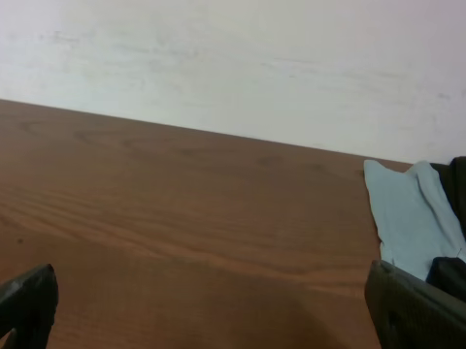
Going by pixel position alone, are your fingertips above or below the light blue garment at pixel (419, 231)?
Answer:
Below.
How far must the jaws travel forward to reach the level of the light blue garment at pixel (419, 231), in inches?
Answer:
10.4 inches.
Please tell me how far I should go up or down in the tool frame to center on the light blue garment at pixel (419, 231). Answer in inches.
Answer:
Down by 6.5 inches.
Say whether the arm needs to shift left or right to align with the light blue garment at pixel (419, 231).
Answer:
Right.
